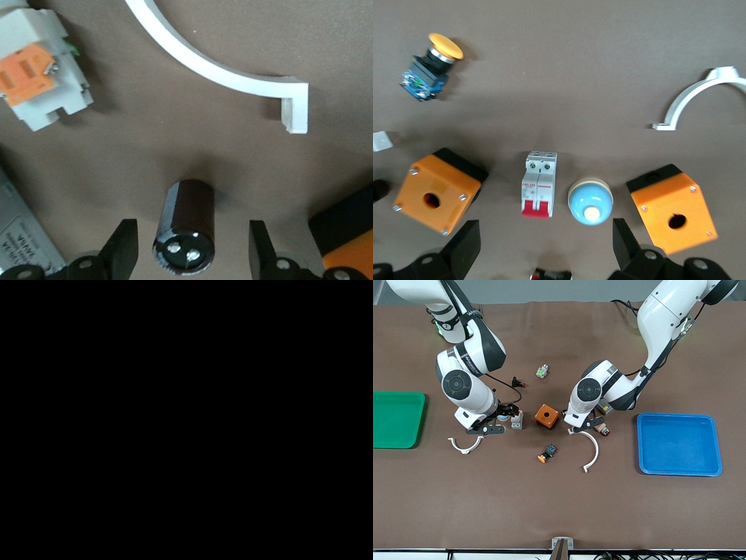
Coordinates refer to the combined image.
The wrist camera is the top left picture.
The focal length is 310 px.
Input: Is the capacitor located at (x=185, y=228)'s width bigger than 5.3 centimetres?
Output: no
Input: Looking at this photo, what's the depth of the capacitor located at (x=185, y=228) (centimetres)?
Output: Somewhere near 15 centimetres.
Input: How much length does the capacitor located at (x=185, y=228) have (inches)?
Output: That's around 2 inches.
